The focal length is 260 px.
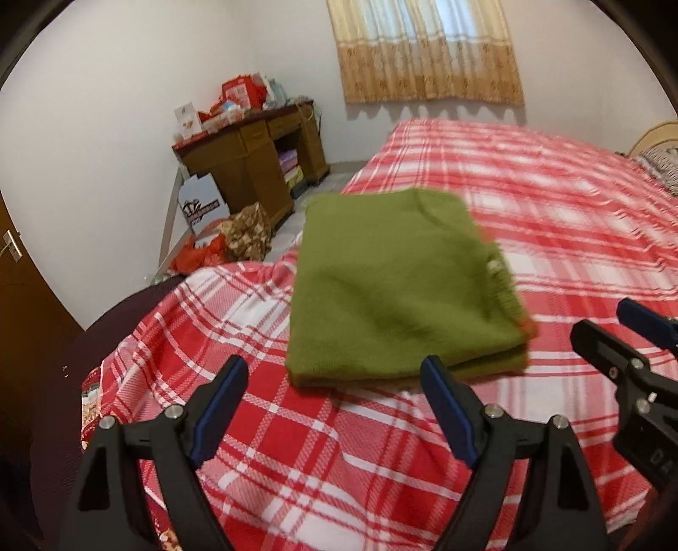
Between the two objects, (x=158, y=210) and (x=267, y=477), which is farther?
(x=158, y=210)

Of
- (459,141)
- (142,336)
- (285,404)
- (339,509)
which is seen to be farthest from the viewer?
(459,141)

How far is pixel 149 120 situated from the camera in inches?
41.36

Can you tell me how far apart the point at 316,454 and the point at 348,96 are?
2.327m

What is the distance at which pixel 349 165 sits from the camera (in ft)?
7.255

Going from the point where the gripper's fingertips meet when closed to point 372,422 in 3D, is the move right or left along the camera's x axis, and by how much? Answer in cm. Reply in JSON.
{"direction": "right", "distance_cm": 3.1}

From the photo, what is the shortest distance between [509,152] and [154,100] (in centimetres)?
189.2

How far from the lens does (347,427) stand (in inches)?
7.01

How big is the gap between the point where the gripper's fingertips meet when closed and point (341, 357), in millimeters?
50

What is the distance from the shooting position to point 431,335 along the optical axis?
7.07 inches

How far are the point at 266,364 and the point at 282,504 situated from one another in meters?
0.116

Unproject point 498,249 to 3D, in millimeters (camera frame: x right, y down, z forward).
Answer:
(168, -40, 218)

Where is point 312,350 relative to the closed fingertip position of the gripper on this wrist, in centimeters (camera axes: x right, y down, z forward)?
(-1.3, 1.0, 5.3)

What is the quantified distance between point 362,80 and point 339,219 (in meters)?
2.061

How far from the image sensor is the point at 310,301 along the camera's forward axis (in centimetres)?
21.2

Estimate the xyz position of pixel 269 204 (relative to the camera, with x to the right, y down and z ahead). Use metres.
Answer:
(-0.385, -0.529, 1.553)

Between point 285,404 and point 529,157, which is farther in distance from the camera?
point 529,157

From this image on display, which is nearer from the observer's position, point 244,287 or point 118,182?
point 244,287

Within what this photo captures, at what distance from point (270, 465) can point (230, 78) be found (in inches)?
99.33

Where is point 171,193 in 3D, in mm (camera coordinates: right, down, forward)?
(-1029, -620, 1373)

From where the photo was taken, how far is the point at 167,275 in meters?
1.373

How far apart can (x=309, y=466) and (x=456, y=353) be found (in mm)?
129

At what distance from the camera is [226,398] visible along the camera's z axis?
0.087 metres

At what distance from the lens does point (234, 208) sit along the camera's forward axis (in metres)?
1.567

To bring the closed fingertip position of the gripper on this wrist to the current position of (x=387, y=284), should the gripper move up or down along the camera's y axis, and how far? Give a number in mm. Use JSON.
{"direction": "up", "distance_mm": 38}

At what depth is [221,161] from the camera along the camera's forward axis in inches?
52.65

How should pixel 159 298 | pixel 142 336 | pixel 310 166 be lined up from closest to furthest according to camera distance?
pixel 142 336 < pixel 159 298 < pixel 310 166
